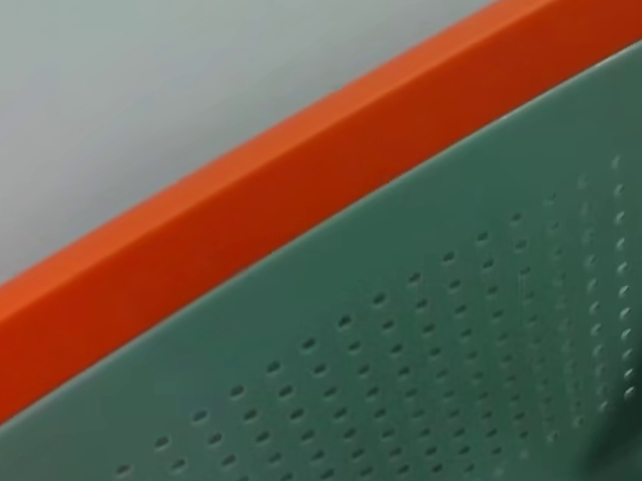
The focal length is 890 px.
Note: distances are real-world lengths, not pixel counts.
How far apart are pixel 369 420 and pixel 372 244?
59mm

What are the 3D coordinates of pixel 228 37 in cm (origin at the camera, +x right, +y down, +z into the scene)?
(-2.1, -4.6, 20.2)

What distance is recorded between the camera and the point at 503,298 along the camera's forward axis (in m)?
0.23

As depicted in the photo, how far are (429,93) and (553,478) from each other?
0.559 ft

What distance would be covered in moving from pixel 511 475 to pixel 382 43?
0.15 metres

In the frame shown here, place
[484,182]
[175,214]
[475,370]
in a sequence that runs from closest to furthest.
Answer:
[175,214]
[484,182]
[475,370]

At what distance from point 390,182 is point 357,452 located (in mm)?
85

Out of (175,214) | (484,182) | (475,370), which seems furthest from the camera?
(475,370)

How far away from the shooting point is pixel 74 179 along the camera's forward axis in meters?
0.20

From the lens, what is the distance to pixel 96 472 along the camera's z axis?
194 mm

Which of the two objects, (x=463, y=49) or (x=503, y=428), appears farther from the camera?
(x=503, y=428)

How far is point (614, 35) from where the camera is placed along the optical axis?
200 millimetres

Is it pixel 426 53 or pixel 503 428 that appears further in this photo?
pixel 503 428

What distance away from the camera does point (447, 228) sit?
0.21 meters

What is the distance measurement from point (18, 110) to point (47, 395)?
0.195 ft

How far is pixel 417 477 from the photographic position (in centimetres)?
26.1

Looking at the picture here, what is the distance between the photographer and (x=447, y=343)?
233 millimetres

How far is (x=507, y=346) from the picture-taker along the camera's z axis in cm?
24.7

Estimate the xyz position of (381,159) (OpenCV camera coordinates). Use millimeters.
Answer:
(13, -17, 188)

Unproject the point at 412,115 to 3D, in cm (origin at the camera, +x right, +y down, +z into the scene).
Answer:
(1.9, -2.6, 18.5)

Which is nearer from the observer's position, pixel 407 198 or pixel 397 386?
pixel 407 198

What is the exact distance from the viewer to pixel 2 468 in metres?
0.18
